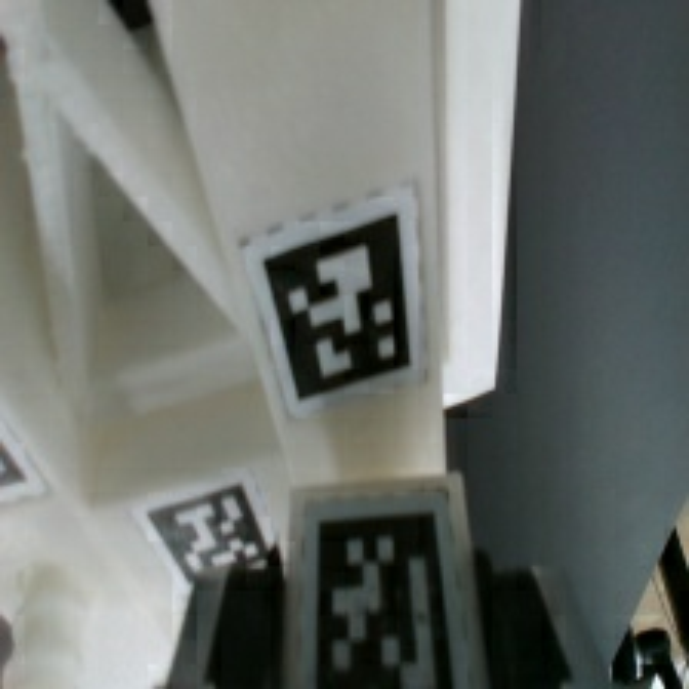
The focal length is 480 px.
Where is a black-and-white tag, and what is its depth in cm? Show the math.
Location: (339, 293)
Opposite edges: (266, 328), (419, 281)
Span in the image = √((419 - 266)² + (328 - 281)²) = 160 px
Physical span ≈ 2.4 cm
Depth = focal length × physical span / span in the image = 480 × 2.4 / 160 = 7.2 cm
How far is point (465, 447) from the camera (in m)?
0.293
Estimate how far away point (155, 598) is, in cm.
11.5
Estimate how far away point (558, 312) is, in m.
0.242
